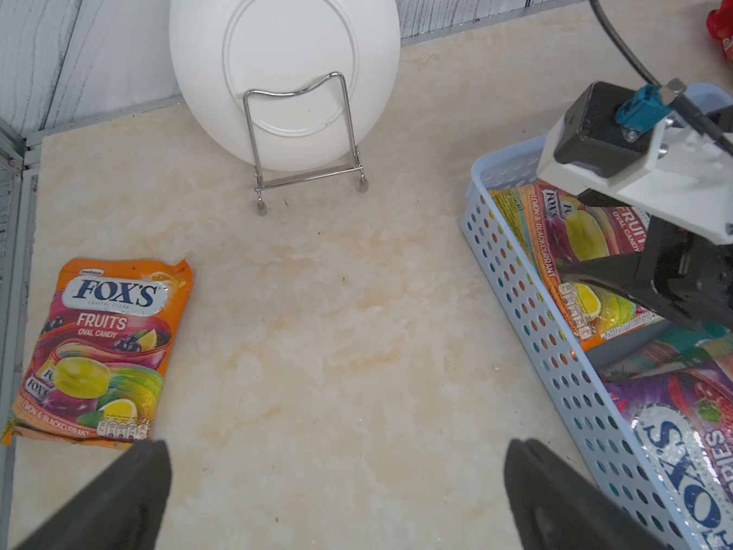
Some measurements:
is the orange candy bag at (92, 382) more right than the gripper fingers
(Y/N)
N
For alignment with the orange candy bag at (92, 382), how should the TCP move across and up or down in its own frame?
left: 196 mm, down: 150 mm
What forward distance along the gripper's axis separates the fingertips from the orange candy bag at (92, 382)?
163 mm
